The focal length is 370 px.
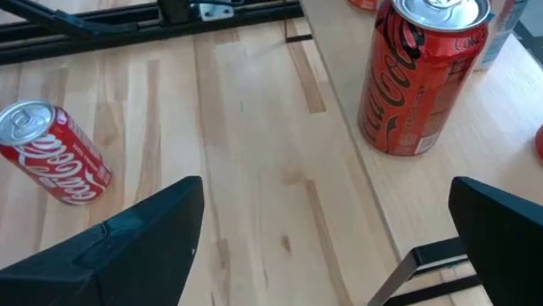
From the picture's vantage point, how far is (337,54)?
0.35 metres

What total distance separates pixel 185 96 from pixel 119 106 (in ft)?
0.30

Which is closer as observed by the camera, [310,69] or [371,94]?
[371,94]

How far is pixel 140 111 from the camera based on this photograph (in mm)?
517

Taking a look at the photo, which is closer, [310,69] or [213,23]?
[310,69]

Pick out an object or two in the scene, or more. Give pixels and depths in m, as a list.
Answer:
- board [486, 169]: 0.270 m
- red cola can [418, 61]: 0.195 m

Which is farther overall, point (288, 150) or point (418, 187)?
point (288, 150)

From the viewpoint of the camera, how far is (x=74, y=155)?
0.38 meters

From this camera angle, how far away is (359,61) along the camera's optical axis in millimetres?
340

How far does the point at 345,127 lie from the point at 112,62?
36.5cm

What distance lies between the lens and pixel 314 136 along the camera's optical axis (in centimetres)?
47.4

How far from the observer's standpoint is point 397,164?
0.28 m

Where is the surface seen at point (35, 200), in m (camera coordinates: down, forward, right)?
(0.054, 0.453, -0.272)

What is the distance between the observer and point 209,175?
0.46 m

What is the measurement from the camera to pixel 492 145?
0.28m

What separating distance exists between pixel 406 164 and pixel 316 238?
15.9 cm

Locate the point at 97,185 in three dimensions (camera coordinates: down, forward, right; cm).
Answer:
(3.6, 43.4, -19.4)

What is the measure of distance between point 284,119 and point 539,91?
288 mm
